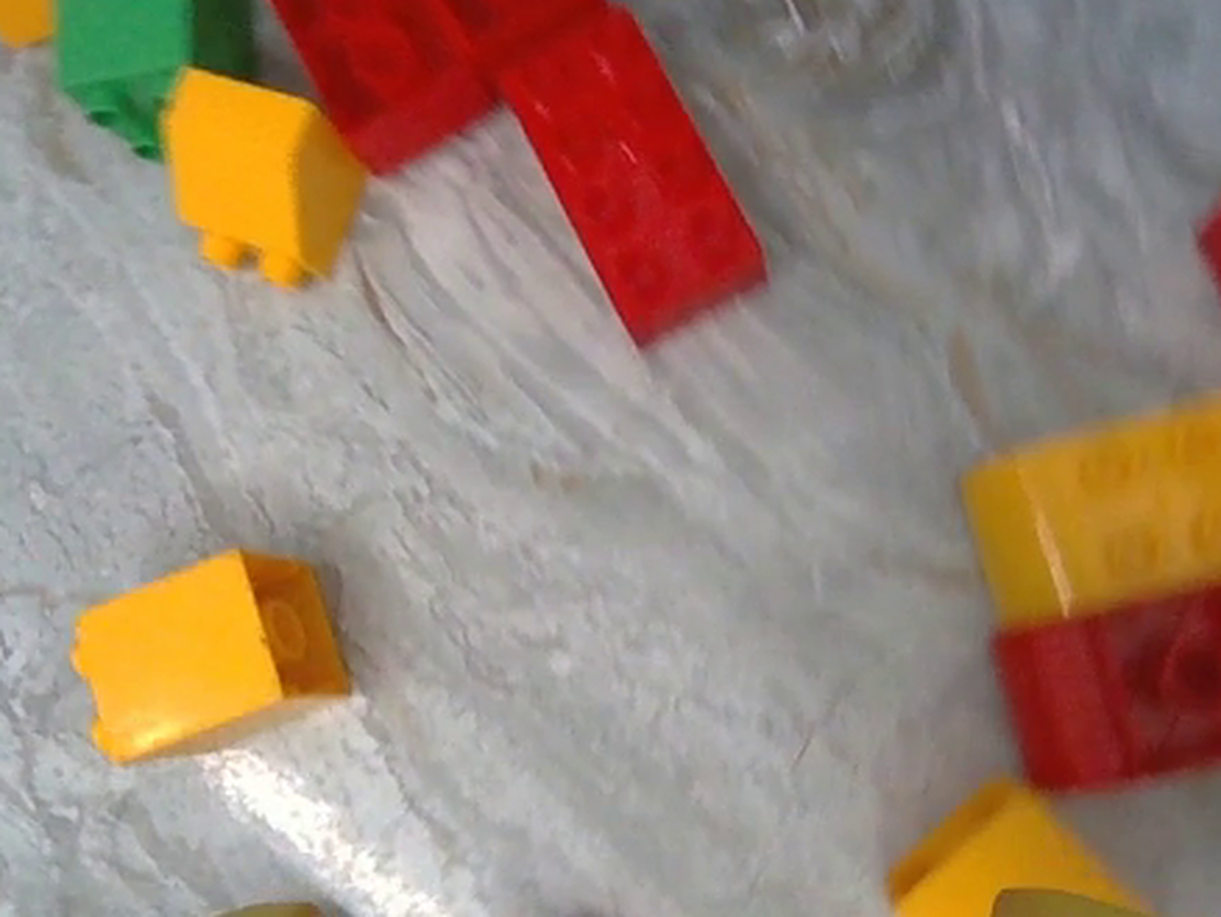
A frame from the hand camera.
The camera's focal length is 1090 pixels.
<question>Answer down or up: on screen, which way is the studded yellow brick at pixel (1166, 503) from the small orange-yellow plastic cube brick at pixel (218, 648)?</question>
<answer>up</answer>
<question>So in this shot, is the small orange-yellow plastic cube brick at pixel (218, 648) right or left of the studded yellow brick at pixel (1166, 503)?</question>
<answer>left</answer>
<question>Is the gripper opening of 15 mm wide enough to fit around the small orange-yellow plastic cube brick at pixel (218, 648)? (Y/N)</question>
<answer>N</answer>
